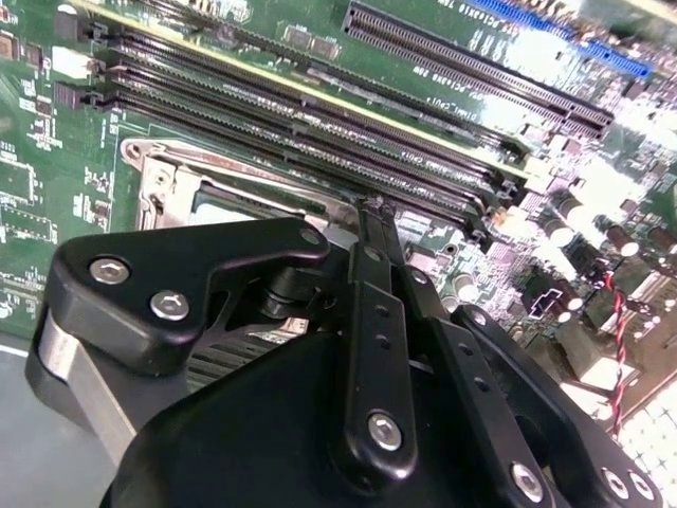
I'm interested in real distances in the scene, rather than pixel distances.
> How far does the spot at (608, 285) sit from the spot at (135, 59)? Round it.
0.18 meters
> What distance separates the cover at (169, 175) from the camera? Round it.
0.15 meters
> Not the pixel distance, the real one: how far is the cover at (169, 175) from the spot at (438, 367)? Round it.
0.12 meters
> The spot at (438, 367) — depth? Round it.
0.09 meters
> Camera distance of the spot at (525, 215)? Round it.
0.15 meters
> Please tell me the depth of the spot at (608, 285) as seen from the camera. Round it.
0.15 meters
